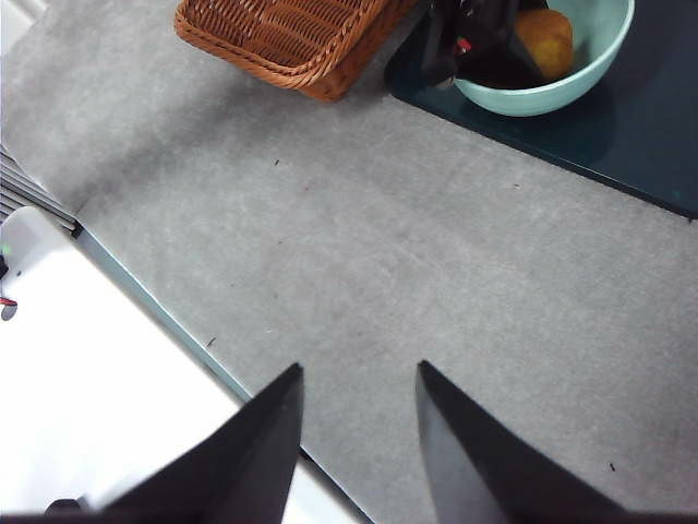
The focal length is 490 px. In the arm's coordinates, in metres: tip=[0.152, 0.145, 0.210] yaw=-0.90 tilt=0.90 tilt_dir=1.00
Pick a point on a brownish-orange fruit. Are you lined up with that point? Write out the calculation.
Brownish-orange fruit: pixel (543, 30)
Spot straight below the gripper: (481, 453)
Offset right in the image ≈ 0.074 m
Offset up in the image ≈ 0.245 m
Image right, in the arm's axes = (cos(yaw), sin(yaw)) = (cos(-0.90), sin(-0.90)) = (0.622, -0.783)
Image up, in the arm's axes = (-sin(yaw), cos(yaw)) = (0.783, 0.622)
Move = offset right · image right + offset up · image up = 0.074 · (0.622, -0.783) + 0.245 · (0.783, 0.622) = (0.238, 0.094) m
Goal = tip + move = (0.152, 0.145) + (0.238, 0.094) = (0.390, 0.239) m
Distance to move = √(0.238² + 0.094²) = 0.256 m
Lined up (within 0.02 m)? 0.256 ≥ 0.02, so no
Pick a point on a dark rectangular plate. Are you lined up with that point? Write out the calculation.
Dark rectangular plate: pixel (628, 135)
Spot straight below the gripper: (481, 453)
Offset right in the image ≈ 0.115 m
Offset up in the image ≈ 0.190 m
Image right, in the arm's axes = (cos(yaw), sin(yaw)) = (cos(-0.90), sin(-0.90)) = (0.622, -0.783)
Image up, in the arm's axes = (-sin(yaw), cos(yaw)) = (0.783, 0.622)
Move = offset right · image right + offset up · image up = 0.115 · (0.622, -0.783) + 0.190 · (0.783, 0.622) = (0.220, 0.028) m
Goal = tip + move = (0.152, 0.145) + (0.220, 0.028) = (0.372, 0.173) m
Distance to move = √(0.220² + 0.028²) = 0.222 m
Lined up (within 0.02 m)? 0.222 ≥ 0.02, so no
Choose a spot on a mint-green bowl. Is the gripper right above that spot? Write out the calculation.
Mint-green bowl: pixel (600, 21)
Spot straight below the gripper: (481, 453)
Offset right in the image ≈ 0.112 m
Offset up in the image ≈ 0.265 m
Image right, in the arm's axes = (cos(yaw), sin(yaw)) = (cos(-0.90), sin(-0.90)) = (0.622, -0.783)
Image up, in the arm's axes = (-sin(yaw), cos(yaw)) = (0.783, 0.622)
Move = offset right · image right + offset up · image up = 0.112 · (0.622, -0.783) + 0.265 · (0.783, 0.622) = (0.277, 0.077) m
Goal = tip + move = (0.152, 0.145) + (0.277, 0.077) = (0.429, 0.222) m
Distance to move = √(0.277² + 0.077²) = 0.288 m
Lined up (within 0.02 m)? 0.288 ≥ 0.02, so no
